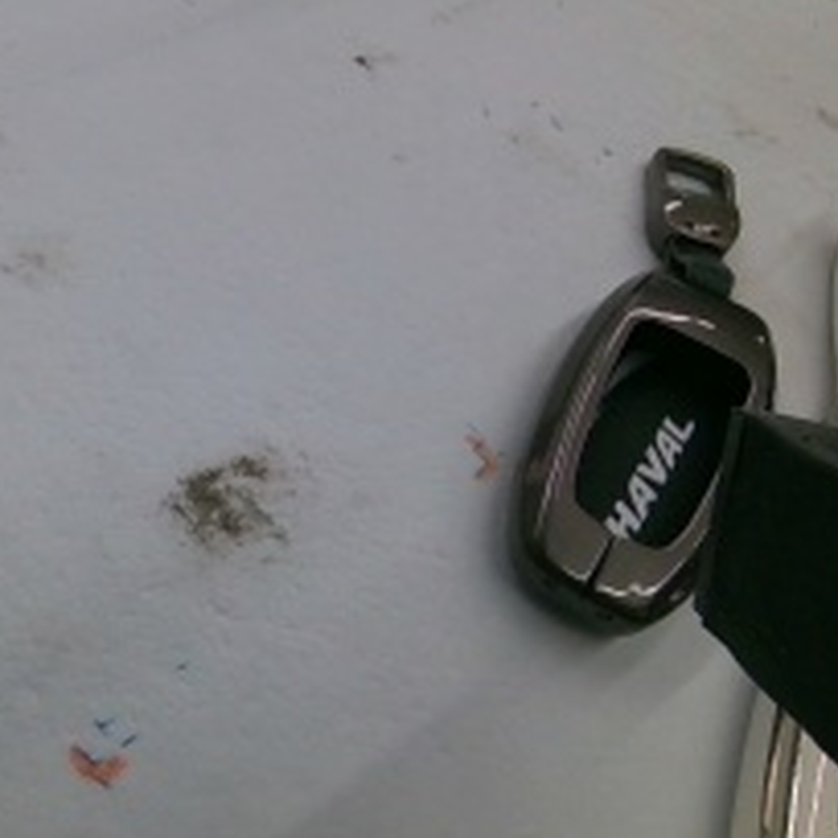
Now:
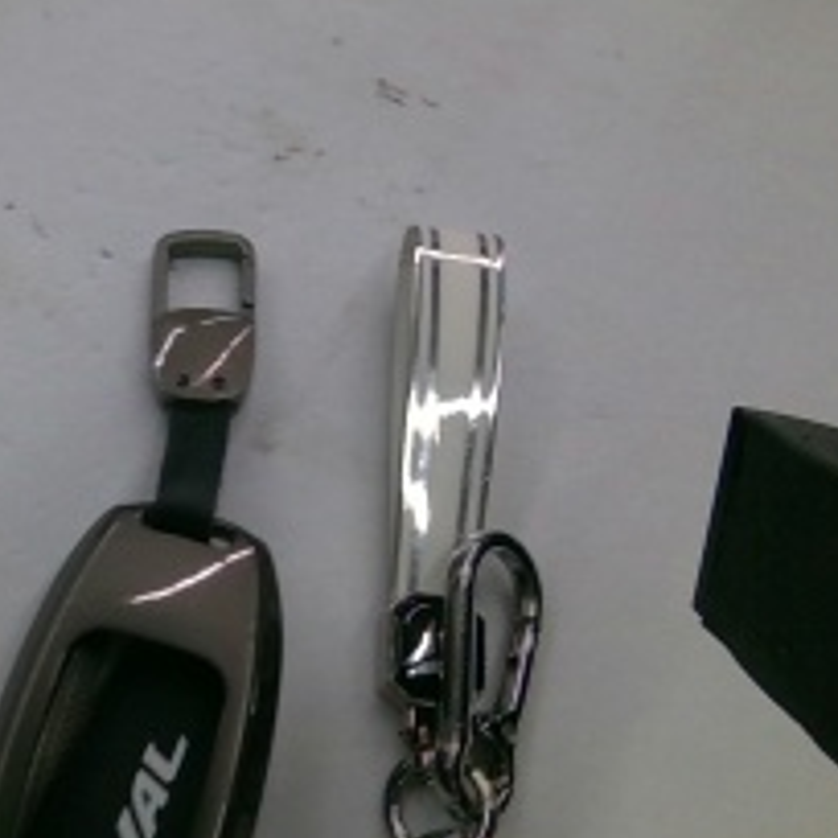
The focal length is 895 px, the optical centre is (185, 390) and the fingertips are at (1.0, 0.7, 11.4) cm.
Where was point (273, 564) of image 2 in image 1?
[770, 337]
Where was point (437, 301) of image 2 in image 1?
out of view
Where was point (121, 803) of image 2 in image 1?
[646, 443]
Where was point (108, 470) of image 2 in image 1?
[614, 272]
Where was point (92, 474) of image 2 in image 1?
[604, 269]
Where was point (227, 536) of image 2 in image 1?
[739, 309]
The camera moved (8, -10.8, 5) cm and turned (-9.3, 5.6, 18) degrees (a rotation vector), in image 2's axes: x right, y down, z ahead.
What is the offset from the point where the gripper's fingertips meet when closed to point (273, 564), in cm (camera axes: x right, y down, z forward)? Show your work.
In image 1: (770, 337)
Lens distortion: small
Corrected for the turn = (770, 337) rotated by (9.3, -5.6, -18) degrees = (607, 34)
Parallax in y = 34 − 564 = -530 px
Pixels from centre = 34 − 390 = -356 px
Depth = (focal length × move down − pixels from centre × move ahead) ÷ parallax = (895 × (-10.8) − (-356) × 5) ÷ (-530) = (-9666 − (-1780)) ÷ (-530) = -7886 ÷ (-530) = 14.9 cm
Right of the camera = (x − centre x) × depth ÷ focal length = (273 − 185) × 14.9 ÷ 895 = 1.5 cm
Down from the camera = (y − centre y) × depth ÷ focal length = (564 − 390) × 14.9 ÷ 895 = 2.9 cm
From the fingertips = (right, down, depth) − fingertips = (1.5, 2.9, 14.9) − (1.0, 0.7, 11.4) = (0.5, 2.2, 3.5) cm
Between the fingers? no
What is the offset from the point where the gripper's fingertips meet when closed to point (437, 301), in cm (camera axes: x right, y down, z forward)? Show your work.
In image 1: out of view, so can't triangulate
Estimated depth ≈ 17.1 cm
Right of the camera = (x − centre x) × depth ÷ focal length = (437 − 185) × 17.1 ÷ 895 = 4.8 cm
Down from the camera = (y − centre y) × depth ÷ focal length = (301 − 390) × 17.1 ÷ 895 = -1.7 cm
From the fingertips = (right, down, depth) − fingertips = (4.8, -1.7, 17.1) − (1.0, 0.7, 11.4) = (3.8, -2.4, 5.7) cm
Between the fingers? no
